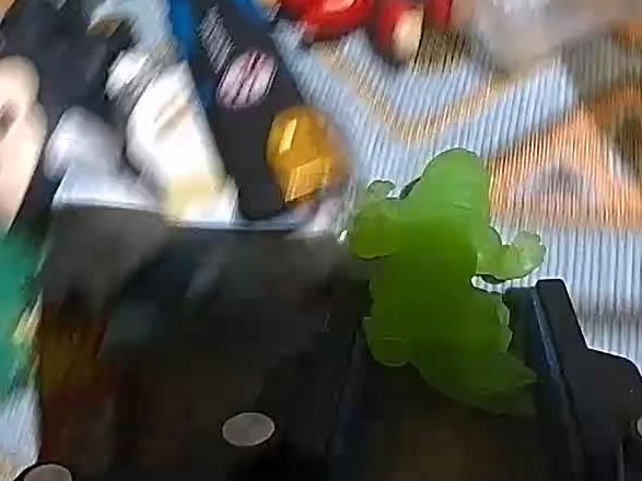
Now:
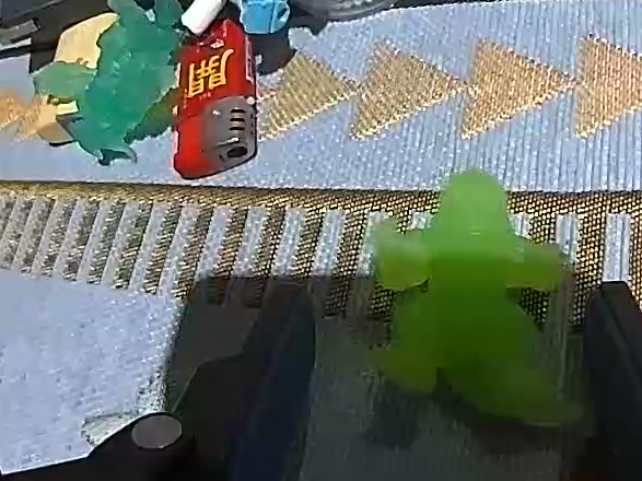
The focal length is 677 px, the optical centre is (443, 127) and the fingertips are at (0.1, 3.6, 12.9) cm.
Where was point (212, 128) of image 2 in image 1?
[78, 432]
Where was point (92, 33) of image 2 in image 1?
out of view
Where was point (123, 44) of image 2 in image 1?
out of view
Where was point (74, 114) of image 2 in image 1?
out of view
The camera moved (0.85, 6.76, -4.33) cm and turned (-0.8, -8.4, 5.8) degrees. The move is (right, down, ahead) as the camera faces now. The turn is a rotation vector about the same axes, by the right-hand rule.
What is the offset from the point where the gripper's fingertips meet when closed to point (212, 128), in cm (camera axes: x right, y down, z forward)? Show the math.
In image 1: (78, 432)
Lens distortion: too large to triangulate
Estimated depth ≈ 16.3 cm
Right of the camera ≈ -5.8 cm
Down from the camera ≈ 0.0 cm
From the fingertips = (right, down, depth) - fingertips = (-5.8, 0.0, 16.3) - (0.1, 3.6, 12.9) = (-5.9, -3.6, 3.4) cm
Between the fingers? no
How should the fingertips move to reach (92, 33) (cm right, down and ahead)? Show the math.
In image 1: out of view, so can't triangulate
Estimated depth ≈ 19.9 cm
Right of the camera ≈ -11.5 cm
Down from the camera ≈ -3.1 cm
From the fingertips = (right, down, depth) - fingertips = (-11.5, -3.1, 19.9) - (0.1, 3.6, 12.9) = (-11.6, -6.7, 7.0) cm
Between the fingers? no
